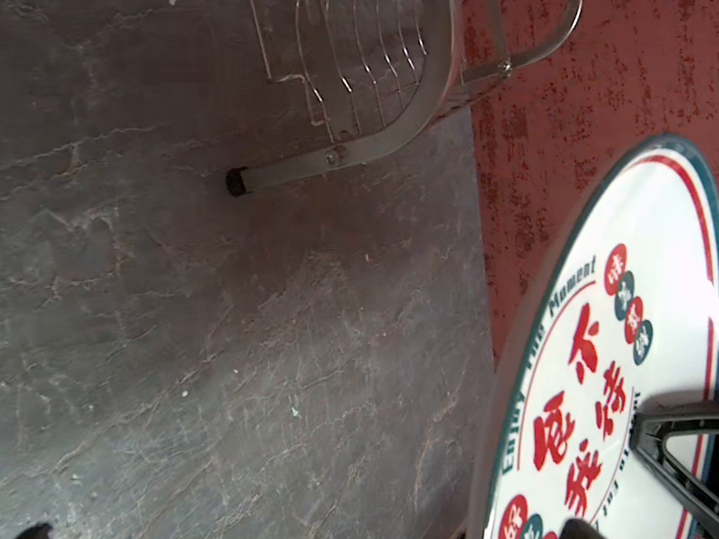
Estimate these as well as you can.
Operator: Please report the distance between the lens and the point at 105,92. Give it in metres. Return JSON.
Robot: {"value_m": 0.242}
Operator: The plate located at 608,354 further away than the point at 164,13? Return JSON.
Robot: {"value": false}
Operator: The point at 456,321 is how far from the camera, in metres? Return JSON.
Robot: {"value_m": 0.596}
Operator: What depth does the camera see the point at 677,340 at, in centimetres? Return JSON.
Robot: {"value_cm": 24.2}
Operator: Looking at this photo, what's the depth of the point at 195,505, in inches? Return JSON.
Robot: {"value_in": 11.0}
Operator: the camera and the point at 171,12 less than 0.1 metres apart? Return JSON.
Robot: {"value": false}
